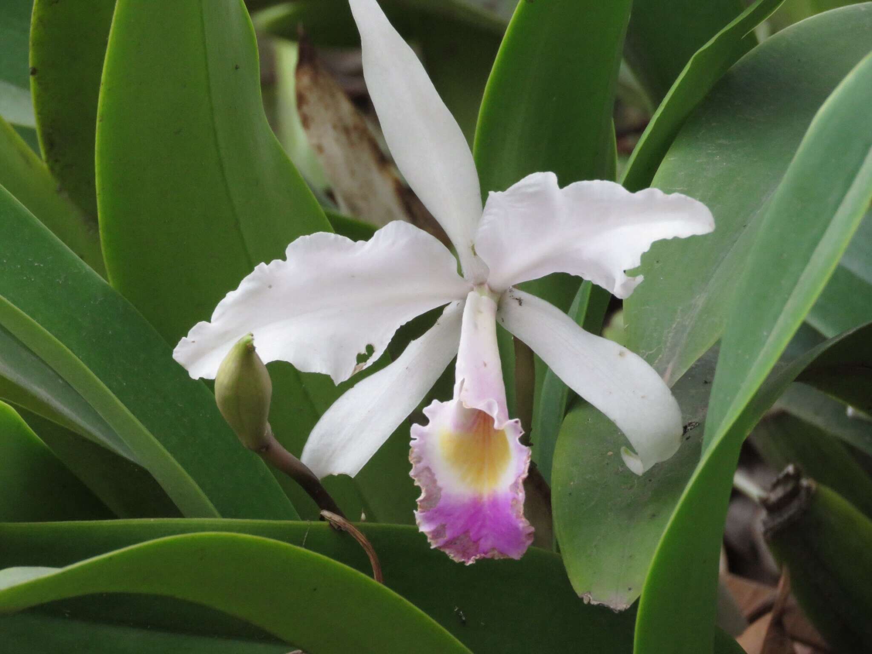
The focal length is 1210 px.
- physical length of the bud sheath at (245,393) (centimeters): 2.5
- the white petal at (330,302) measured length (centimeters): 7.3
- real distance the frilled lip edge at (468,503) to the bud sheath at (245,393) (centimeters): 5.8
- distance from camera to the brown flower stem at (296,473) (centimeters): 29.4
